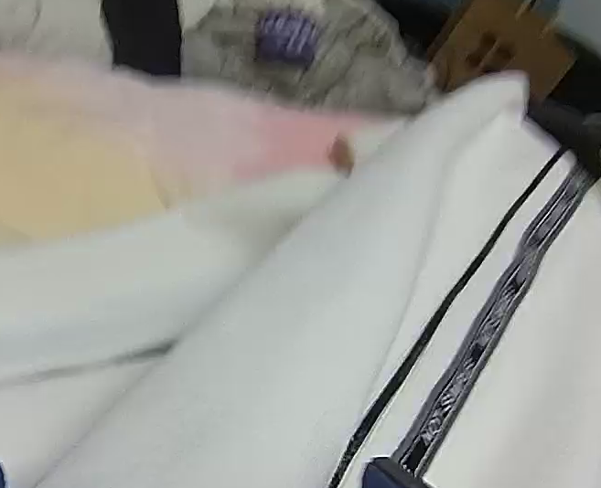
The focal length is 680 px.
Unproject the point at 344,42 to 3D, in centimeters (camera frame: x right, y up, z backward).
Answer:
(8.8, 36.6, -121.5)

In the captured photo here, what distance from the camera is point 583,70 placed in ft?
5.778

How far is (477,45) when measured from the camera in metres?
1.738

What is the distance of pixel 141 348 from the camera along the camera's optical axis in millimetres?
273

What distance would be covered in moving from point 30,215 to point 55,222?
1.5 cm

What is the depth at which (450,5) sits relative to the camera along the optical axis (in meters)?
1.940

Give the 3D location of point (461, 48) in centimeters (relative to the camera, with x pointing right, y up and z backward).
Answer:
(44.1, 52.1, -175.5)

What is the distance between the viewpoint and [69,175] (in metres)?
0.403

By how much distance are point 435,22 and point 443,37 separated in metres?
0.086

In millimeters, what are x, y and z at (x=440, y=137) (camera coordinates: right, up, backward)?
(79, 59, -375)

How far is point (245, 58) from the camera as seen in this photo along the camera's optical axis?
44.15 inches

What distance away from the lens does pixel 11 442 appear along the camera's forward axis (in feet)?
0.669

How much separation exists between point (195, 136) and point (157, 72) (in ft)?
1.880

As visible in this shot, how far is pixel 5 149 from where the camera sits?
0.394 m

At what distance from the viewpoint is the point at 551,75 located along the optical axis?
1.715m
